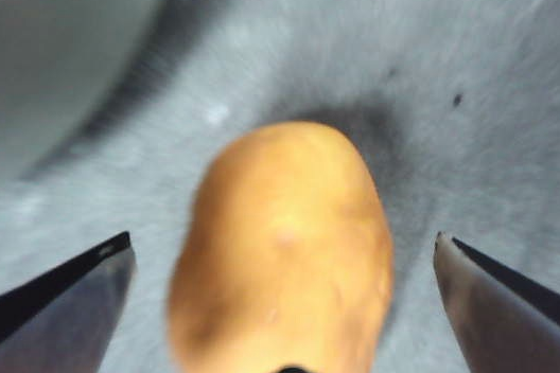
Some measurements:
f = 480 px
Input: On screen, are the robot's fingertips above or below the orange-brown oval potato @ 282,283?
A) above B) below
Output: A) above
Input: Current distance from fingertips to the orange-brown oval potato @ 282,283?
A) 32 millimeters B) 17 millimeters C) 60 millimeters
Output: B) 17 millimeters
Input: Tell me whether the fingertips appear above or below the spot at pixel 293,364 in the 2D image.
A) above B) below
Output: A) above
